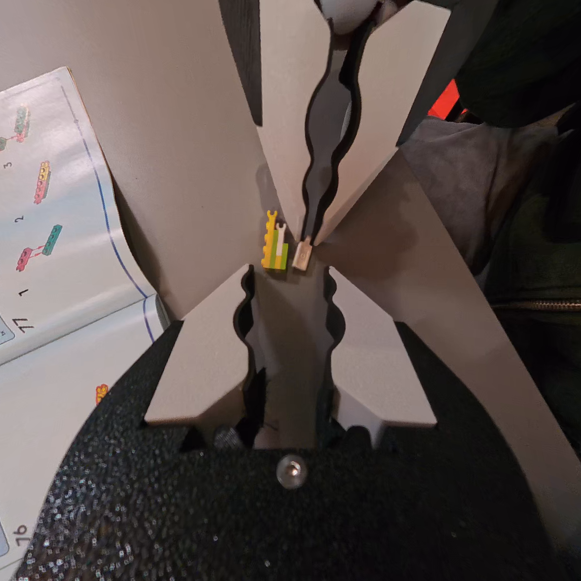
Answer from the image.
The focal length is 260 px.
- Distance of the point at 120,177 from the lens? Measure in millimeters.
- The distance from the camera to the point at 120,177 is 171 mm.
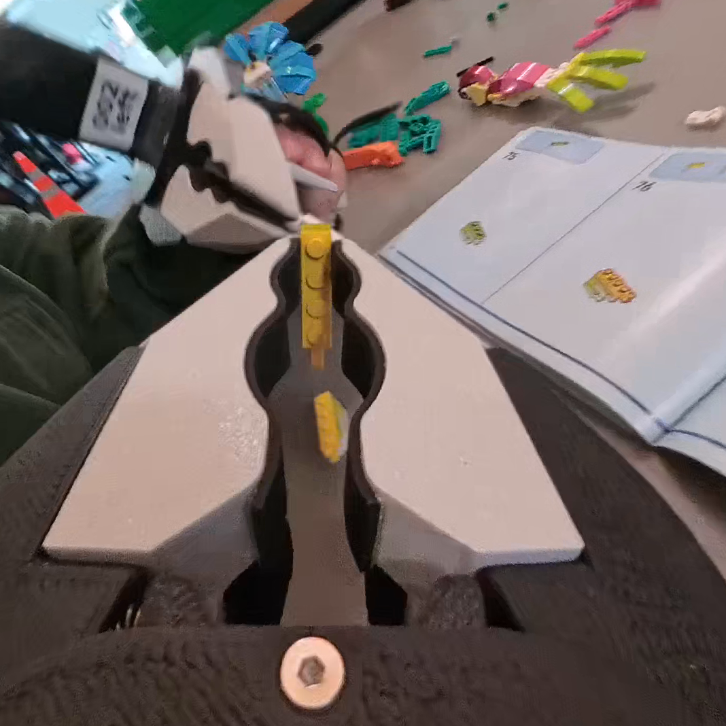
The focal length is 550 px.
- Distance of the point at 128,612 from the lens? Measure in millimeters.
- The distance from the camera to the point at 128,612 is 62 mm.
